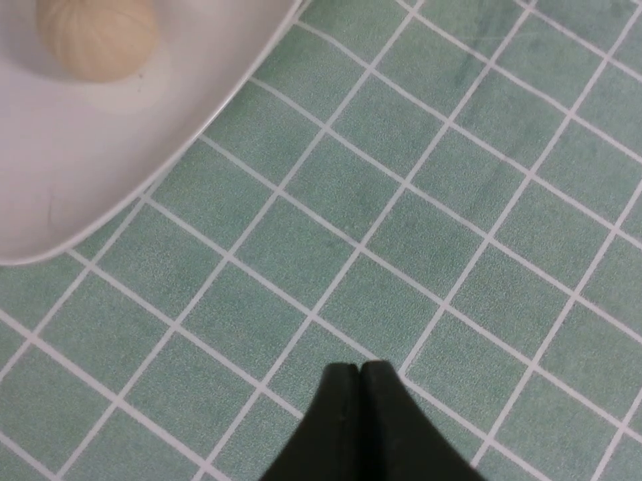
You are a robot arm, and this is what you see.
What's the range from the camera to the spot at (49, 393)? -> Roughly 255 mm
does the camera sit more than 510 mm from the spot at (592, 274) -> Nope
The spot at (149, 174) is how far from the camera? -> Roughly 270 mm
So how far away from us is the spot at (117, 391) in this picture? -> Roughly 257 mm
